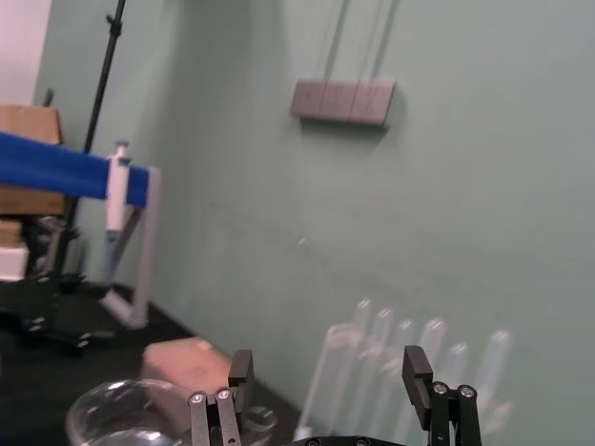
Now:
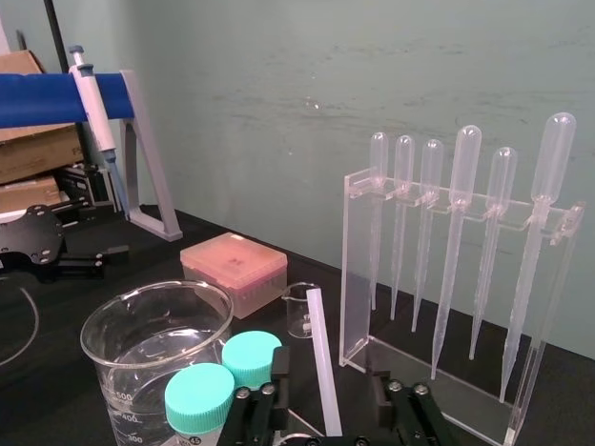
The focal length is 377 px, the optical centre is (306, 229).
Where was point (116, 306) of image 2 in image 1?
[102, 393]
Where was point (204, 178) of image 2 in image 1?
[174, 270]
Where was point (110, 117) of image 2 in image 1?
[125, 204]
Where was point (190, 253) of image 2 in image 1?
[157, 349]
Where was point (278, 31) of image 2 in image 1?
[287, 172]
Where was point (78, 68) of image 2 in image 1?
[118, 158]
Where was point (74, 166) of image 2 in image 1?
[46, 217]
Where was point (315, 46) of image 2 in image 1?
[314, 193]
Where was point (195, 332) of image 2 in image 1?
[165, 436]
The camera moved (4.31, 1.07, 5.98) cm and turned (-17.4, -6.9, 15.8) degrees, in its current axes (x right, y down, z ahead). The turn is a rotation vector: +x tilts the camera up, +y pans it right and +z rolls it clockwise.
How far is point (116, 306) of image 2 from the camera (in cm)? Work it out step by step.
Same point in image 1: (102, 393)
Lens distortion: small
With the camera's turn undone = (102, 393) rotated by (17.4, 6.9, -15.8) degrees = (202, 302)
Parallax in x = 202 - 116 = 86 px
Pixels from centre = 202 - 306 = -104 px
Depth = (focal length * move right - pixels from centre * move ahead) / parallax = (377 * 4.31 - (-104) * 5.98) / 86 = (1624.87 - (-621.92)) / 86 = 2246.79 / 86 = 26.1 cm
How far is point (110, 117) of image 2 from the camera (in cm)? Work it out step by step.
Same point in image 1: (125, 204)
Lens distortion: small
With the camera's turn undone = (125, 204) rotated by (17.4, 6.9, -15.8) degrees = (155, 134)
Parallax in x = 155 - 110 = 45 px
Pixels from centre = 155 - 306 = -151 px
Depth = (focal length * move right - pixels from centre * move ahead) / parallax = (377 * 4.31 - (-151) * 5.98) / 45 = (1624.87 - (-902.98)) / 45 = 2527.85 / 45 = 56.2 cm
